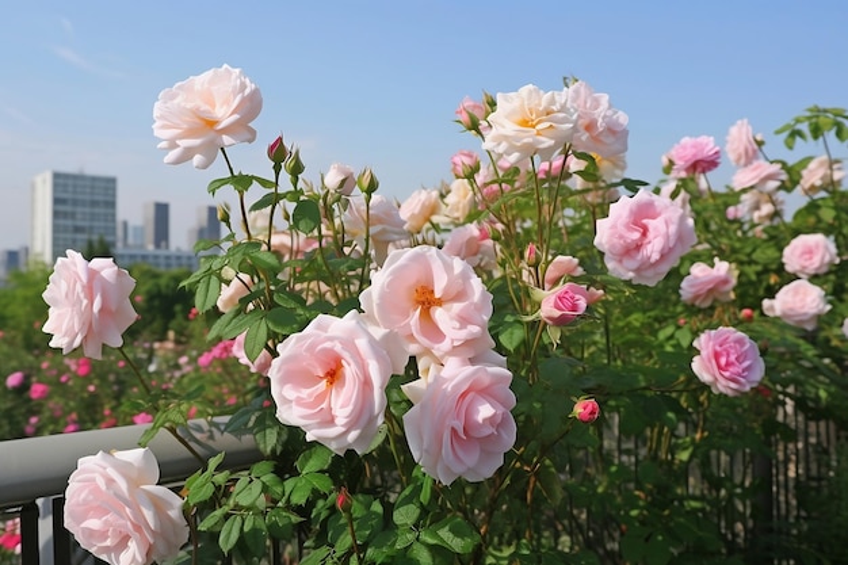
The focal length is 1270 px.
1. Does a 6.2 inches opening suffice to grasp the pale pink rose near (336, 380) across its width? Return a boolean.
True
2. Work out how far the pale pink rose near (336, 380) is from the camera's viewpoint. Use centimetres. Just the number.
88.0
